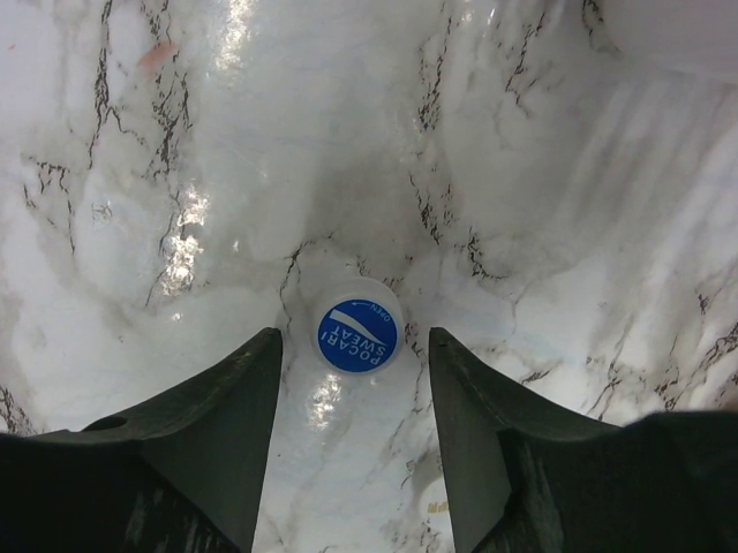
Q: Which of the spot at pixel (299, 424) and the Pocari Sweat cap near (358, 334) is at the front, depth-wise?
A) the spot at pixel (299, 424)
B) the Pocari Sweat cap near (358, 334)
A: B) the Pocari Sweat cap near (358, 334)
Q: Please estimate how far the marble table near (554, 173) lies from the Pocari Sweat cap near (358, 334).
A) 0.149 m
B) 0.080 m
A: B) 0.080 m
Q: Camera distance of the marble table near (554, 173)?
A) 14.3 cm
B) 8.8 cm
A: A) 14.3 cm
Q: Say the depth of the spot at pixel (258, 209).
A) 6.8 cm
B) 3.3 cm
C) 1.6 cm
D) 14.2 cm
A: D) 14.2 cm
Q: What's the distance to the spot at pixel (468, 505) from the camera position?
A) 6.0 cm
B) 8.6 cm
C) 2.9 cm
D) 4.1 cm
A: B) 8.6 cm
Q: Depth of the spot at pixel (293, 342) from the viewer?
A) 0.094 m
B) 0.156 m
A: B) 0.156 m
